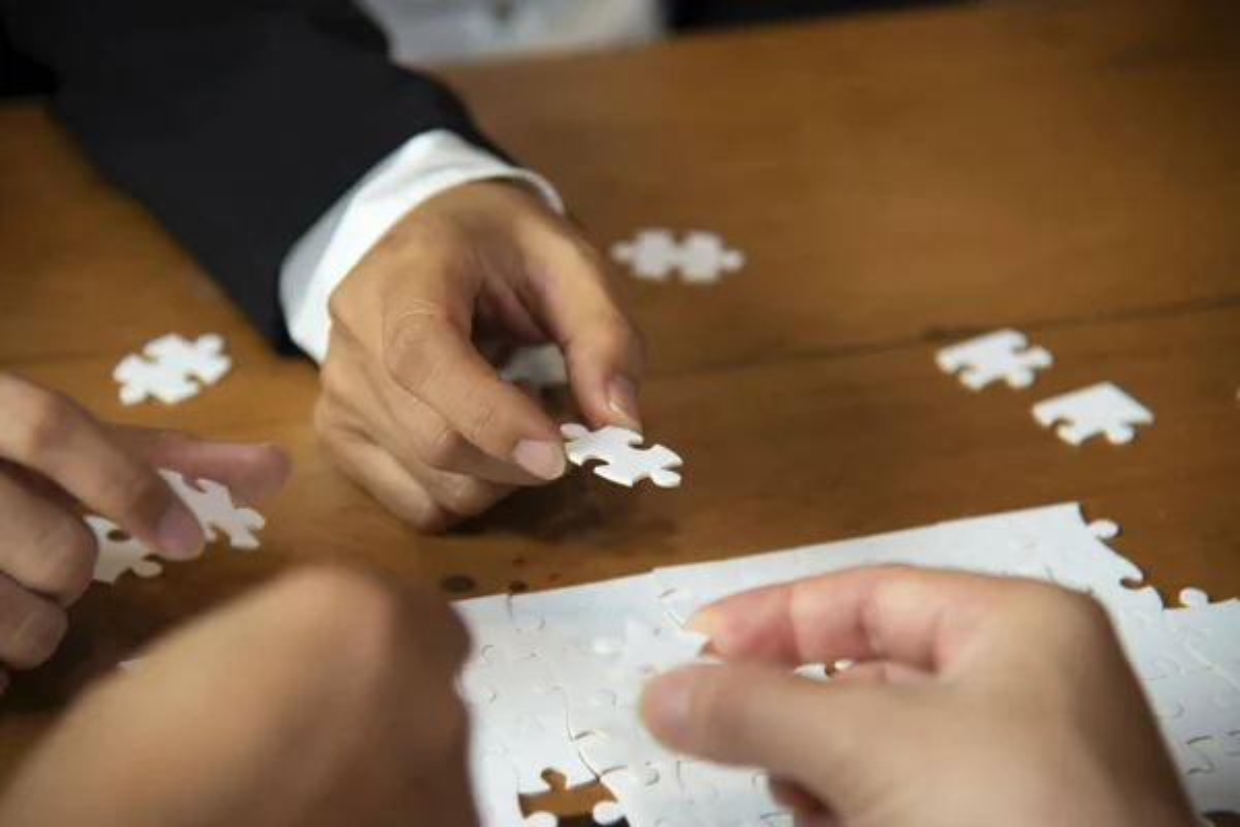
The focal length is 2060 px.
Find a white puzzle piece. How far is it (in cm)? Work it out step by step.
Pixel: (676, 257)
Endpoints: (612, 253), (742, 261)
Size in pixels = √((742 − 612)² + (261 − 253)²) = 130 px
Actual size ≈ 4.7 cm
Depth = focal length × actual size / size in pixels = 2060 × 4.7 / 130 = 74.5 cm
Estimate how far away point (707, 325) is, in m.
0.707
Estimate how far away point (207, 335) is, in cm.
70.1
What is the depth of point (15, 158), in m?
0.797
